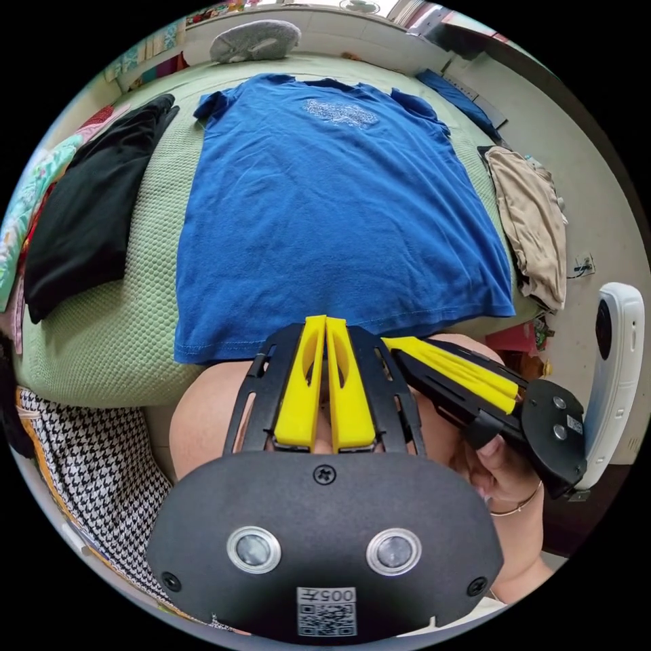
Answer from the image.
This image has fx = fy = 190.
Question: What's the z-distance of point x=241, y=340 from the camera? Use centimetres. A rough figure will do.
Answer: 16 centimetres

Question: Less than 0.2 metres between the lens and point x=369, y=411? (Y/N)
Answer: Y

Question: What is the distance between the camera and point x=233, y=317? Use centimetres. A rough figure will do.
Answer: 15 centimetres

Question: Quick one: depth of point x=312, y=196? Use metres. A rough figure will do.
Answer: 0.17 metres

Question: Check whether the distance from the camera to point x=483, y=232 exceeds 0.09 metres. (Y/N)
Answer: Y

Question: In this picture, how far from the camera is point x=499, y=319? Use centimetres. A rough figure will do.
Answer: 26 centimetres

